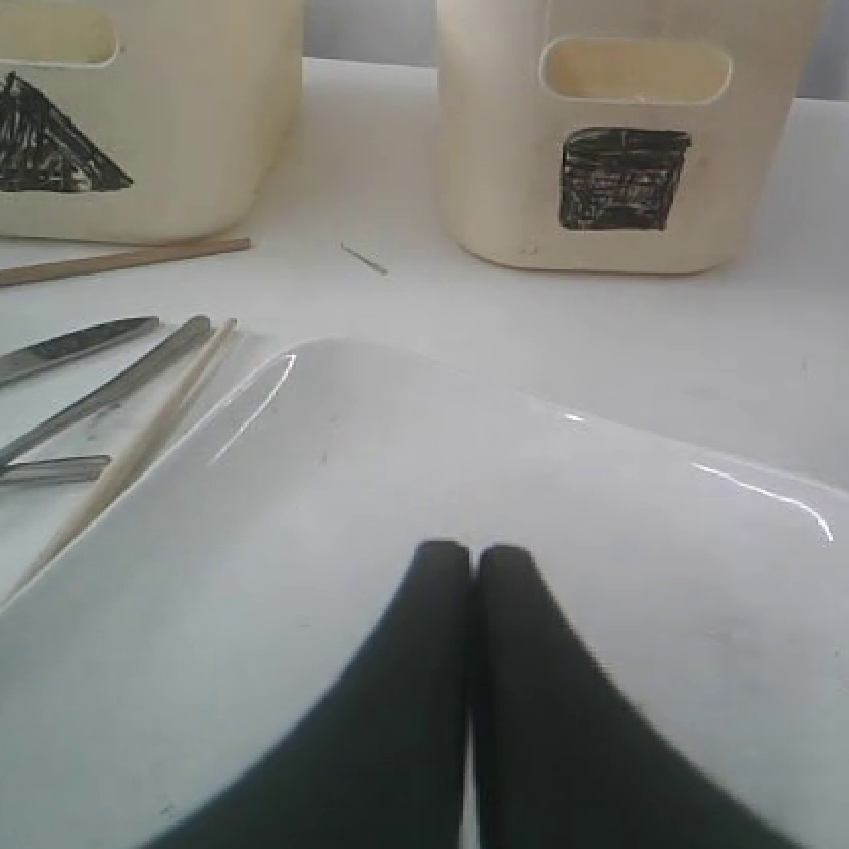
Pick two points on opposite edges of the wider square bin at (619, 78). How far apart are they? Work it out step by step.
Real size ~ 16.2 cm
Edges: (439, 83), (796, 83)
Size in pixels = 796 - 439 = 357 px
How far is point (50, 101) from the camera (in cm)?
46.5
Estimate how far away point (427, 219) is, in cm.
54.9
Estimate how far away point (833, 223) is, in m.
0.564
